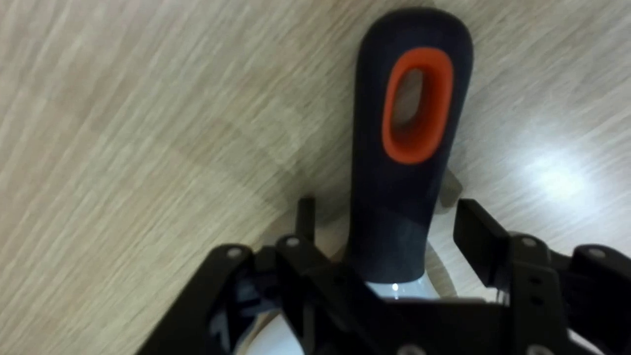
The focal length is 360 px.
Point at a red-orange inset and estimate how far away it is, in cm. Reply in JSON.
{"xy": [410, 143], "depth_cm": 12.7}
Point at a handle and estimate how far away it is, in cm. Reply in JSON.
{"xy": [417, 38], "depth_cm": 10.9}
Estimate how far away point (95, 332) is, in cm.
21.9
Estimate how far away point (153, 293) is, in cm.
20.0
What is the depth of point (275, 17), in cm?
12.2
